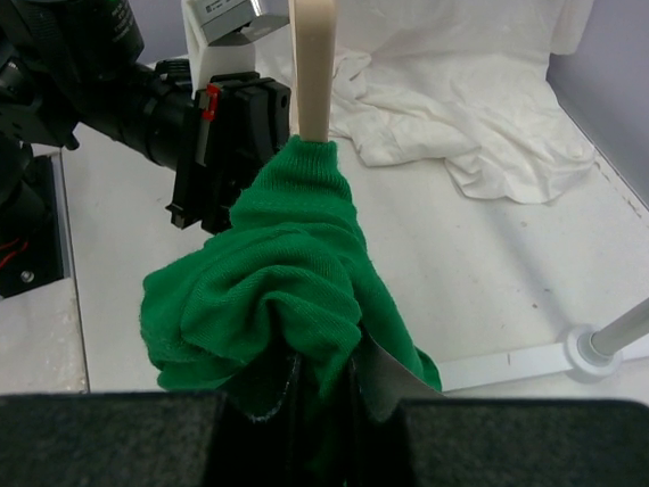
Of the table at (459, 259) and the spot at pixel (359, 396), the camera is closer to the spot at pixel (359, 396).
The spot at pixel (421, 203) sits 0.58m from the camera.
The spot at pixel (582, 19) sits 0.61m from the camera.
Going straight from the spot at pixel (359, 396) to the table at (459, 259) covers 0.49m.
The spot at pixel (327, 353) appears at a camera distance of 0.09m.
